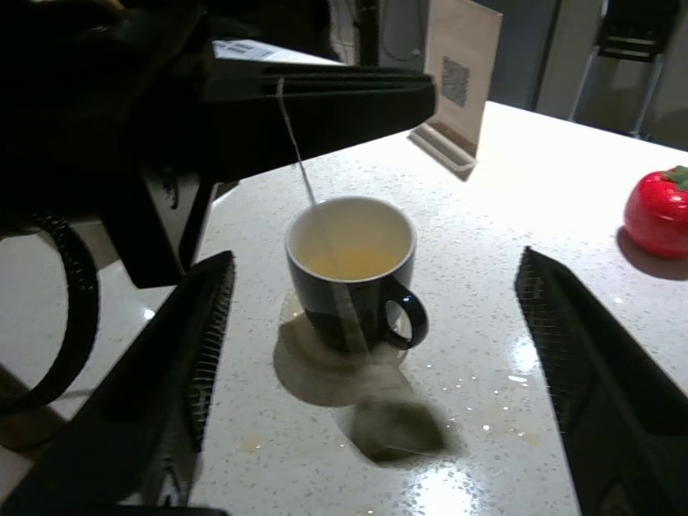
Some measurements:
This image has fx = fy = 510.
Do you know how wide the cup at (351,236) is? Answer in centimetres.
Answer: Around 8.2 centimetres across.
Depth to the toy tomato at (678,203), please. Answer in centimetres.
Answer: 40.6 centimetres.
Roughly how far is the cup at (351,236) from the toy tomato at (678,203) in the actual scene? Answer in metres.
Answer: About 0.270 metres.
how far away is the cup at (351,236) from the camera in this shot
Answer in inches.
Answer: That's 14.9 inches.
